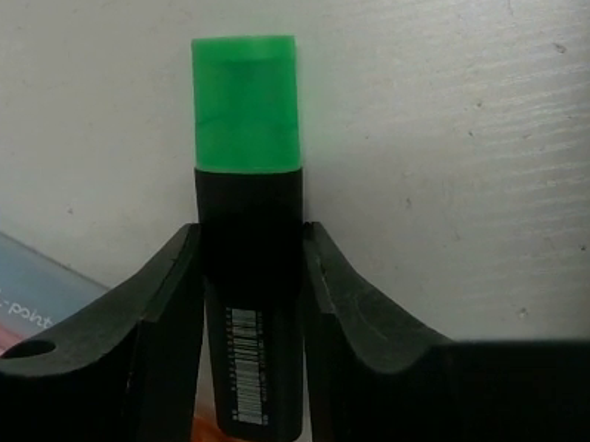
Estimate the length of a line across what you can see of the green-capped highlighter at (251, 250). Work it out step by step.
True size ≈ 10.3 cm
Edge pixels: (242, 38), (260, 441)
Size in pixels = √((260 - 242)² + (441 - 38)²) = 403 px
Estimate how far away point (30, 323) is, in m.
0.165
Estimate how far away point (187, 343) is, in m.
0.106
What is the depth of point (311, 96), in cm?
14.7
